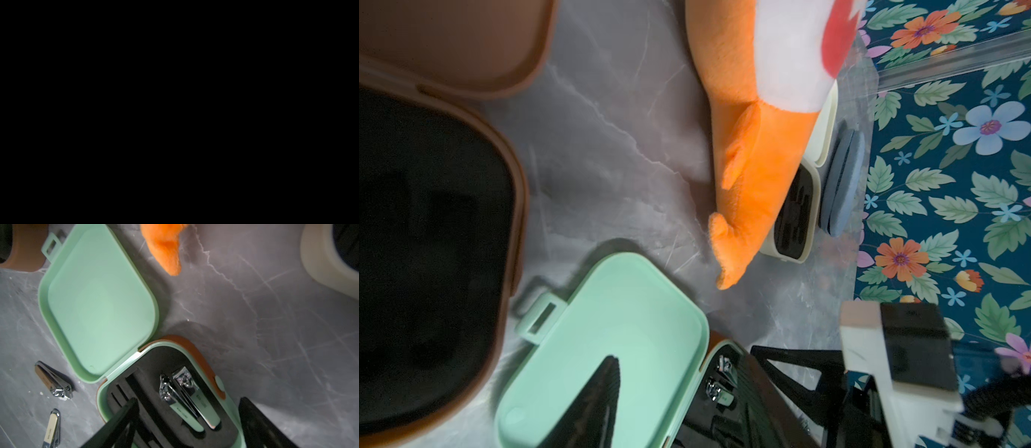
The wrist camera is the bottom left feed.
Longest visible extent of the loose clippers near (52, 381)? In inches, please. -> Roughly 2.3 in
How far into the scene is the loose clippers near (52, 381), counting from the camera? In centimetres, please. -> Roughly 14.3 cm
